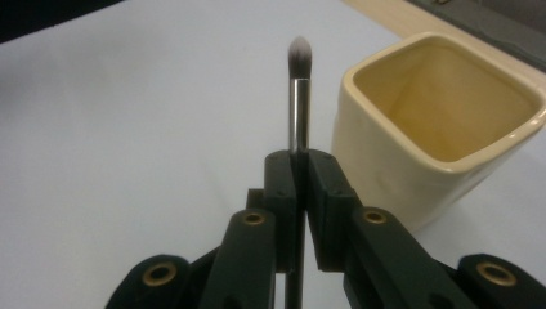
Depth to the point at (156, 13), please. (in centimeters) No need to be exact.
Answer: 43 centimeters
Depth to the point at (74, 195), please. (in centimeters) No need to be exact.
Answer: 27 centimeters
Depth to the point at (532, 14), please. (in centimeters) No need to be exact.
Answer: 140 centimeters
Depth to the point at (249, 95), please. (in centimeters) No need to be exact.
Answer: 32 centimeters
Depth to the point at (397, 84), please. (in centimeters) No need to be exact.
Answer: 19 centimeters
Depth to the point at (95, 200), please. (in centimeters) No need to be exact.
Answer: 26 centimeters
